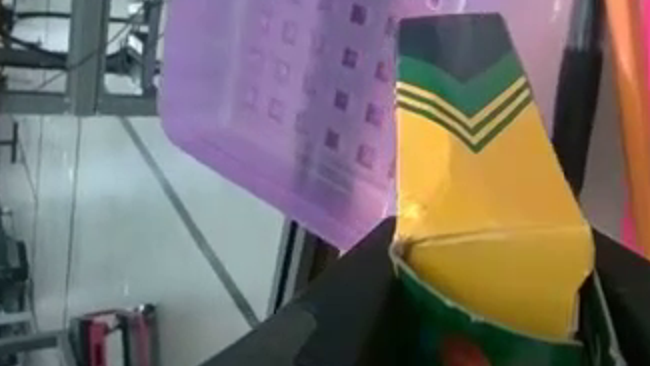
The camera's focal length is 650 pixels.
What depth does the camera see pixel (133, 61) at, in feet? Just the number.
Answer: 8.7
Pixel (147, 135) vs pixel (503, 257): is the first one nearer the camera? (Y/N)
Answer: N
Give me the depth of pixel (337, 93). Answer in feet. Just the number.
Answer: 0.8
is pixel (129, 363) behind pixel (79, 11) depth-wise
(Y/N)
Answer: Y
What distance is there between pixel (129, 363) and pixel (79, 11), in feet? Just the number.
Answer: 5.7
